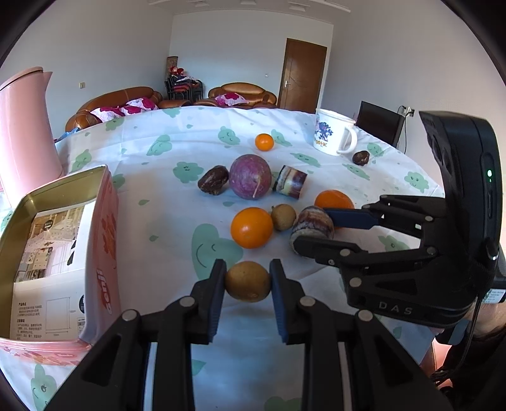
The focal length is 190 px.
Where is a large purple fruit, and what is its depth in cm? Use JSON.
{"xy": [250, 176], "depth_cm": 19.5}
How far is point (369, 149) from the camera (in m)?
0.42
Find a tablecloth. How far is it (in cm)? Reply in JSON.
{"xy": [165, 205], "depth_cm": 20.3}
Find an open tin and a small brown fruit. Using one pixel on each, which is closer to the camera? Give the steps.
Open tin: pixel (104, 227), depth ≈ 12.9 cm
Small brown fruit: pixel (247, 280), depth ≈ 10.1 cm
Compare the depths: 10.1 < 12.9
Closer: small brown fruit
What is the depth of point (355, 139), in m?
0.35
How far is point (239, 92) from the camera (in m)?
3.20
